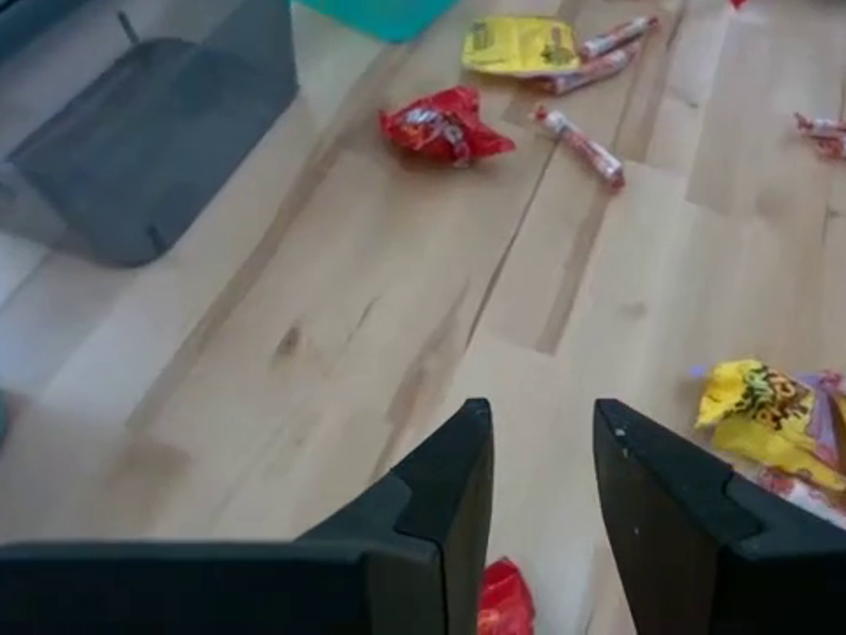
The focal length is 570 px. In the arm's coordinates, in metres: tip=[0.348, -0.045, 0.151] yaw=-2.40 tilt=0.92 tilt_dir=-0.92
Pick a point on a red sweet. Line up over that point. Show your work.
Red sweet: at (504, 597)
Where the gripper would land: (477, 566)
Error right in the image ≈ 0.011 m
Error up in the image ≈ -0.014 m
Image right, in the arm's axes = (cos(yaw), sin(yaw)) = (cos(-2.40), sin(-2.40)) = (-0.737, -0.675)
Image up, in the arm's axes = (-sin(yaw), cos(yaw)) = (0.675, -0.737)
Move = error right × image right + error up × image up = 0.011 × (-0.737, -0.675) + (-0.014) × (0.675, -0.737) = (-0.018, 0.003) m
Goal = tip + move = (0.348, -0.045) + (-0.018, 0.003) = (0.330, -0.042) m
Length of the move = √((-0.018)² + 0.003²) = 0.018 m
Lined up before the move (within 0.02 m)? 0.018 < 0.02, so yes
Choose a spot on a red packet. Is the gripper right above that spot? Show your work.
Red packet: at (439, 127)
Where the gripper would land: (477, 566)
Error right in the image ≈ -0.028 m
Error up in the image ≈ 0.236 m
Image right, in the arm's axes = (cos(yaw), sin(yaw)) = (cos(-2.40), sin(-2.40)) = (-0.737, -0.675)
Image up, in the arm's axes = (-sin(yaw), cos(yaw)) = (0.675, -0.737)
Move = error right × image right + error up × image up = -0.028 × (-0.737, -0.675) + 0.236 × (0.675, -0.737) = (0.180, -0.155) m
Goal = tip + move = (0.348, -0.045) + (0.180, -0.155) = (0.528, -0.200) m
Length of the move = √(0.180² + (-0.155)²) = 0.238 m
Lined up (within 0.02 m)? 0.238 ≥ 0.02, so no
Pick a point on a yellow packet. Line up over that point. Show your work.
Yellow packet: at (522, 44)
Where the gripper would land: (477, 566)
Error right in the image ≈ 0.025 m
Error up in the image ≈ 0.339 m
Image right, in the arm's axes = (cos(yaw), sin(yaw)) = (cos(-2.40), sin(-2.40)) = (-0.737, -0.675)
Image up, in the arm's axes = (-sin(yaw), cos(yaw)) = (0.675, -0.737)
Move = error right × image right + error up × image up = 0.025 × (-0.737, -0.675) + 0.339 × (0.675, -0.737) = (0.210, -0.267) m
Goal = tip + move = (0.348, -0.045) + (0.210, -0.267) = (0.558, -0.312) m
Length of the move = √(0.210² + (-0.267)²) = 0.340 m
Lined up before the move (within 0.02 m)? 0.340 ≥ 0.02, so no
